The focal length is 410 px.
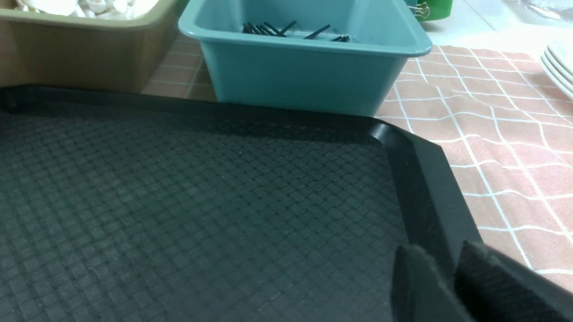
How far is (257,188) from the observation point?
34.6 centimetres

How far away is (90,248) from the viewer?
0.28 m

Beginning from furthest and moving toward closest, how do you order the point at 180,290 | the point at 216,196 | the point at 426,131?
the point at 426,131, the point at 216,196, the point at 180,290

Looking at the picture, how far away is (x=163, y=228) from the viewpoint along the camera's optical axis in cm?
30.1

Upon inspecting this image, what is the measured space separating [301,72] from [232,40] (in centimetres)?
7.3

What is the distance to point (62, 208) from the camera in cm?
30.7

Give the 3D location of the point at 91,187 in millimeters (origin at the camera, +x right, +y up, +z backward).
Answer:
(-163, -15, -327)

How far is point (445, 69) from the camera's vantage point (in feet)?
1.89

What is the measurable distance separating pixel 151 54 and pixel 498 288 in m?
0.43

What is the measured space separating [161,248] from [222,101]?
0.615 ft

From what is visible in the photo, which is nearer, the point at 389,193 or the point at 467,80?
the point at 389,193

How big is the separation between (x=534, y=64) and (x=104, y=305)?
0.65 m

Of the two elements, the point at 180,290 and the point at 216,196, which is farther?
the point at 216,196

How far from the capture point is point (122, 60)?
39.3 centimetres

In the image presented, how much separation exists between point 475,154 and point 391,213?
0.14 m

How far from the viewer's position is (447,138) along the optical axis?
1.435ft

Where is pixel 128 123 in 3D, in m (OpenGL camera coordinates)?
(-0.164, 0.045, -0.401)

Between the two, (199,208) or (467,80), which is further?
(467,80)

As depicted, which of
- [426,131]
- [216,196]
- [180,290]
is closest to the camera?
[180,290]

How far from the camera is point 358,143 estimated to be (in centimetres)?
41.3

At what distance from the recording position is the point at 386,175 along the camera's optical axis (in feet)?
1.24

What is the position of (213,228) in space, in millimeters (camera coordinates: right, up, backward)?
(-61, -45, -306)

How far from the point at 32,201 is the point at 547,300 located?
13.34 inches
